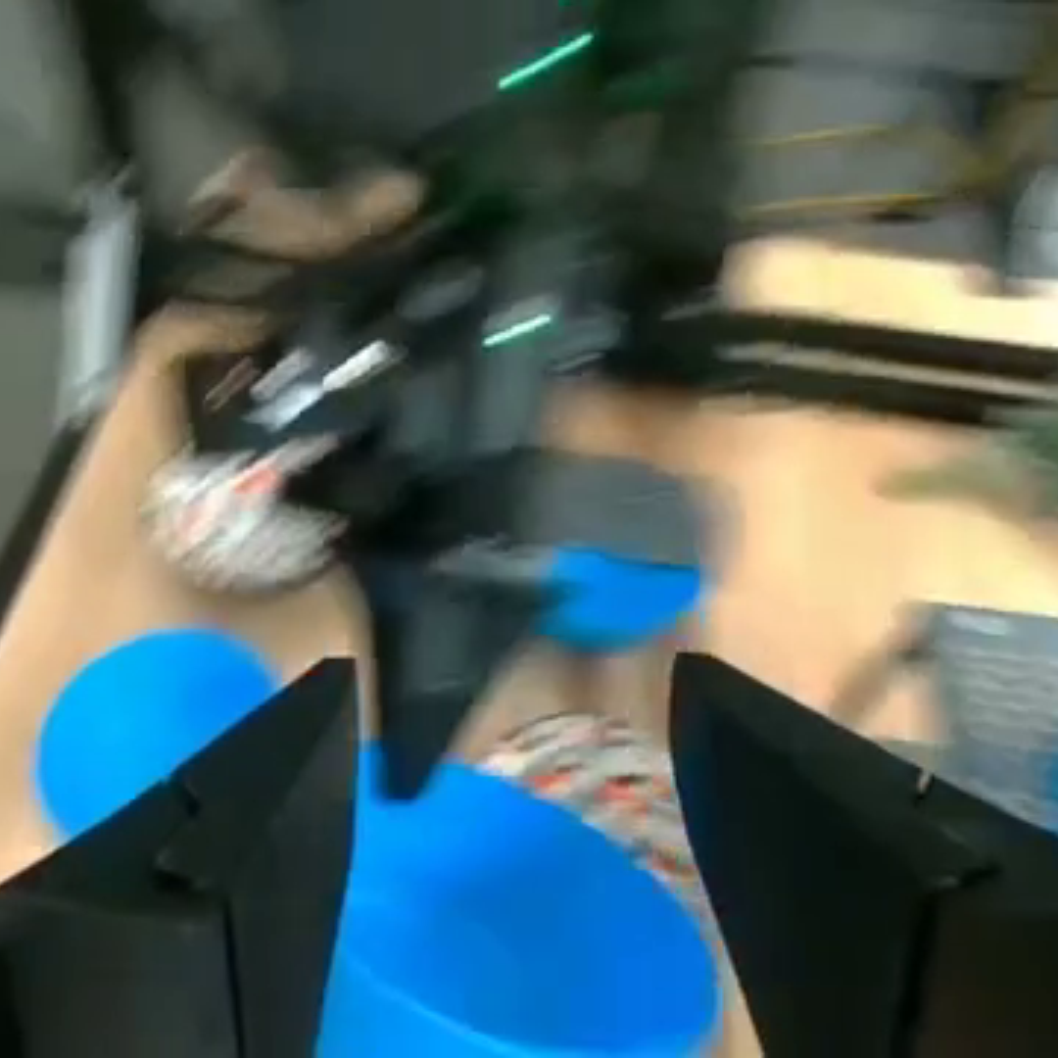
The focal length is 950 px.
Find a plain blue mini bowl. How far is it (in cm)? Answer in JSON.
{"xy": [177, 680], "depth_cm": 49.7}
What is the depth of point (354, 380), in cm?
25.7
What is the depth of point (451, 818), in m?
0.281
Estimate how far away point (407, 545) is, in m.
0.275
